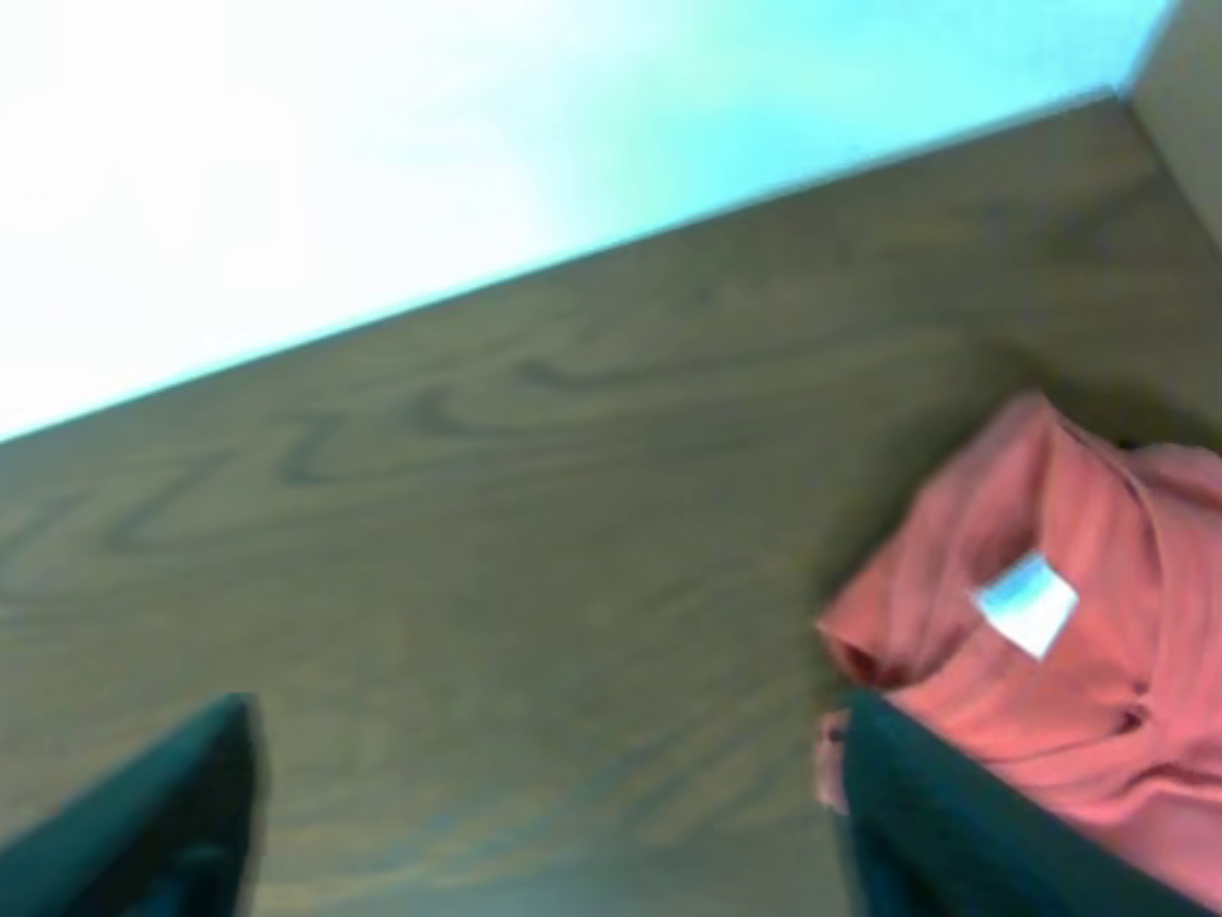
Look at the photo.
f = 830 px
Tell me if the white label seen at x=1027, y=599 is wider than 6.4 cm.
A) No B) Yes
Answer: A
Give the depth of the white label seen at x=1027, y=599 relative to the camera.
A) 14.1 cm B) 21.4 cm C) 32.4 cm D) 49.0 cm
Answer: C
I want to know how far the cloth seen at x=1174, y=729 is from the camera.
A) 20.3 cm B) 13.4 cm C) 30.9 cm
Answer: C
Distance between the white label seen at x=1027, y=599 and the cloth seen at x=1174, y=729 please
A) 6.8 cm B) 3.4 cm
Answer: A
